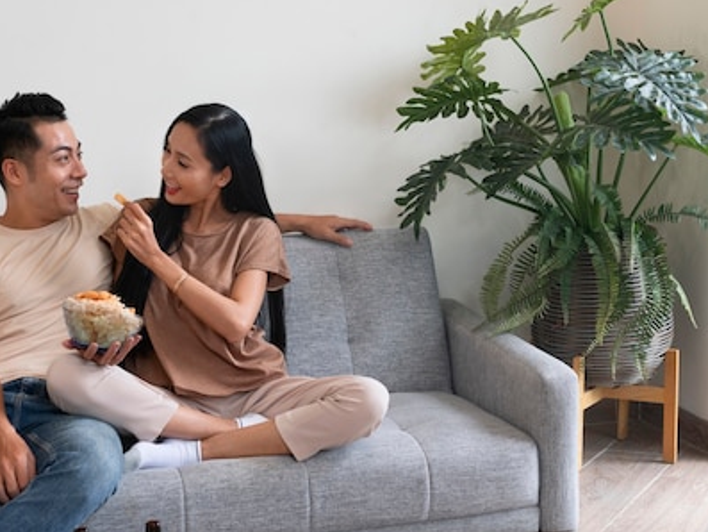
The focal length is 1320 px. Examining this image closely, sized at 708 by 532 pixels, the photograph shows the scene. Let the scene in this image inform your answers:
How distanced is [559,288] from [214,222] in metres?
1.03

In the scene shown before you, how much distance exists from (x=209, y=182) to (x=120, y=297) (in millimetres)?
358

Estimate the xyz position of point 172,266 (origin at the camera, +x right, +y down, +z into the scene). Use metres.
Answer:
(-0.43, 0.00, 3.09)

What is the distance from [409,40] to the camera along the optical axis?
3.95m

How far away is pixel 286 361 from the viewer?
3.52 meters

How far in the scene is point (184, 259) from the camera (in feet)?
10.7

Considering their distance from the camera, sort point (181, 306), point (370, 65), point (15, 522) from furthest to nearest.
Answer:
point (370, 65), point (181, 306), point (15, 522)

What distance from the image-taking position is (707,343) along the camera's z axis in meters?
3.90

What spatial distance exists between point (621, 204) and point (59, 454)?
1951mm

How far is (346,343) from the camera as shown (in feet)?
11.9

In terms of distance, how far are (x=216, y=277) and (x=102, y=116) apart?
2.41 ft

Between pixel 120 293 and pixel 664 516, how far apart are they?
4.86ft

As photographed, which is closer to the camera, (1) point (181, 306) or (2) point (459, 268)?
(1) point (181, 306)

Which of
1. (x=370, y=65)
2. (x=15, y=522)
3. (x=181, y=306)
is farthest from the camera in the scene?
(x=370, y=65)

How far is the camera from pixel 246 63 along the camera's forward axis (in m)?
3.79

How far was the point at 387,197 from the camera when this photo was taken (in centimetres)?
399

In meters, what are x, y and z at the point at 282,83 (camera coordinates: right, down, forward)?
(-0.21, -0.53, 3.83)

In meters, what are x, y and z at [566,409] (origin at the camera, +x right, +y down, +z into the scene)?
(0.51, 0.35, 3.16)

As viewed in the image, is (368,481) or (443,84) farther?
(443,84)

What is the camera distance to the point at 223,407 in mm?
3196

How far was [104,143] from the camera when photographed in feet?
12.1

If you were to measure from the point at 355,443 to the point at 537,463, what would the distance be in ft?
1.49

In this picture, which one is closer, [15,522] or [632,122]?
[15,522]
